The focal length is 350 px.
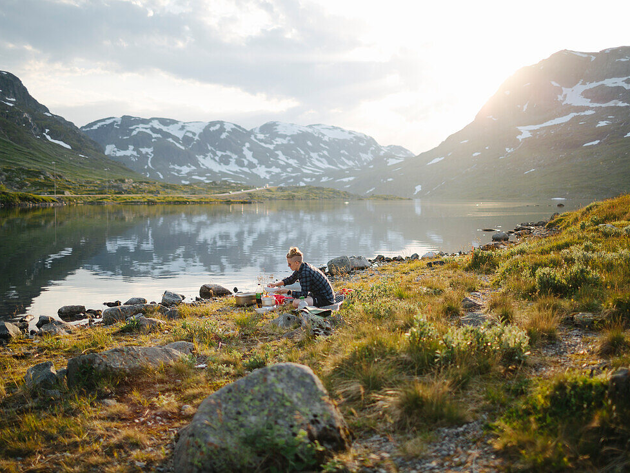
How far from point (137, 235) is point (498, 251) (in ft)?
121

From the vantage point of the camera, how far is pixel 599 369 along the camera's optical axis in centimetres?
452

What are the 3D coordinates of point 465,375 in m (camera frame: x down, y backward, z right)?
(1.93, -4.80, 2.08)

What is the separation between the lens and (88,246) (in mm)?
31951

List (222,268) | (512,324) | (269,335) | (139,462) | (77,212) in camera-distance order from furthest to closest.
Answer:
(77,212) → (222,268) → (269,335) → (512,324) → (139,462)

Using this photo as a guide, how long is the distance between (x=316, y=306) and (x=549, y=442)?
7964 millimetres

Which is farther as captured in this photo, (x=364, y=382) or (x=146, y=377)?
(x=146, y=377)

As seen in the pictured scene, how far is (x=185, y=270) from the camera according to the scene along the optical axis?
23.9m

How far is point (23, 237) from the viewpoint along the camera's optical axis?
35118 mm

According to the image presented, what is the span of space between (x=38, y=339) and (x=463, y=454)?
41.9 ft

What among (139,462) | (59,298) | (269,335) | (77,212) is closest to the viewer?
(139,462)

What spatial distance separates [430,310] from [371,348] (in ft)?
9.86

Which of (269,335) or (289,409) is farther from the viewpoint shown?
(269,335)

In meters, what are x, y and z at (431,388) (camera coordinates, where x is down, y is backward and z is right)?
(1.92, -4.38, 1.46)

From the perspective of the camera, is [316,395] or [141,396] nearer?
[316,395]

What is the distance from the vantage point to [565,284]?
330 inches

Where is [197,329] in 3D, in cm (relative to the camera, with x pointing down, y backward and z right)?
(253, -957, -319)

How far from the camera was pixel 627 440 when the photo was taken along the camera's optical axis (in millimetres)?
3122

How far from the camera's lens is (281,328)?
9.35 metres

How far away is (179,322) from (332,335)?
590 cm

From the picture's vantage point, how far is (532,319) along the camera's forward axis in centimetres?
640

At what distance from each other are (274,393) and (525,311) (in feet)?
19.7

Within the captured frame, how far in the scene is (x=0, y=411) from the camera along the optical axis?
596 centimetres
